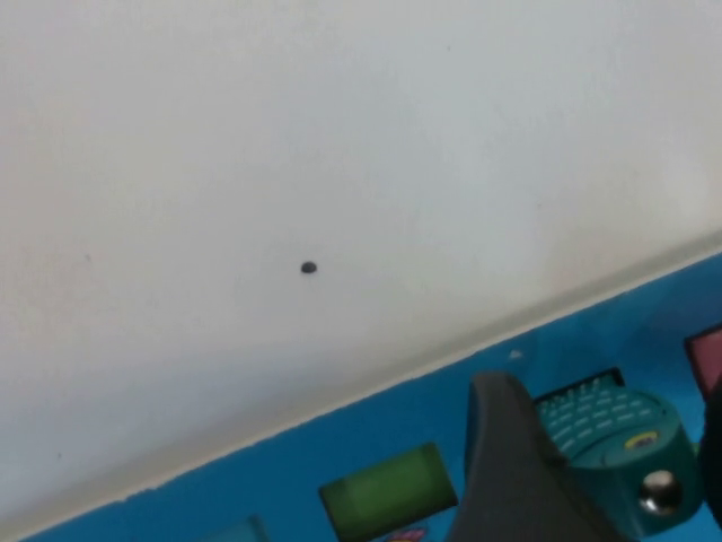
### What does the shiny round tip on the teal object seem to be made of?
Shiny metal

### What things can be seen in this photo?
A plain white surface, a blue surface, a teal ridged object with a shiny metallic tip, a green block-like shape, a pinkish shape and dark gripper fingers.

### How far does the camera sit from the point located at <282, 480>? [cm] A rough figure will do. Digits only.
14

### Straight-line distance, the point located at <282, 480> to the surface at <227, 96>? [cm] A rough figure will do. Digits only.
8

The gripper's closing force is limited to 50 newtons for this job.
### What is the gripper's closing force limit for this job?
The closing force limit is 50 newtons.

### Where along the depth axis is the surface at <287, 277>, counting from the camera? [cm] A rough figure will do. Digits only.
14

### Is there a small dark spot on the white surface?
Yes, there is a small dark spot on the white surface.

